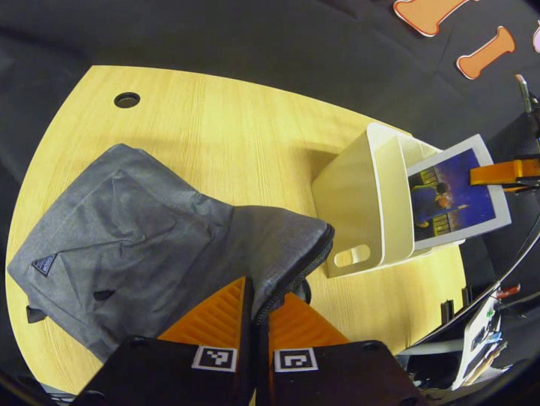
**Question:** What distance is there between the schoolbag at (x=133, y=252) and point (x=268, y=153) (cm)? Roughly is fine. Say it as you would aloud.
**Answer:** thirty-four centimetres

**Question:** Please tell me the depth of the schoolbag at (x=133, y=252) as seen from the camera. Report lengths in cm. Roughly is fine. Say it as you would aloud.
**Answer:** twenty-eight centimetres

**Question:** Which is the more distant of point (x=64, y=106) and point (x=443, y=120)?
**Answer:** point (x=443, y=120)

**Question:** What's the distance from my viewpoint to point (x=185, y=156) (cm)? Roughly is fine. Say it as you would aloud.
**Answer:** forty-one centimetres

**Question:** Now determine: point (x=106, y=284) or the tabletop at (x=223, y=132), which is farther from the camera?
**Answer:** the tabletop at (x=223, y=132)

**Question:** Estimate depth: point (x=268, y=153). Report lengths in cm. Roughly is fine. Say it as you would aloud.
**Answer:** forty-nine centimetres

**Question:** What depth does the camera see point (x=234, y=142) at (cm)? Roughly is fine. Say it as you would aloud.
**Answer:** forty-seven centimetres

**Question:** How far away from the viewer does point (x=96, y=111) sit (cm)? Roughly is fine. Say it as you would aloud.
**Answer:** thirty-seven centimetres

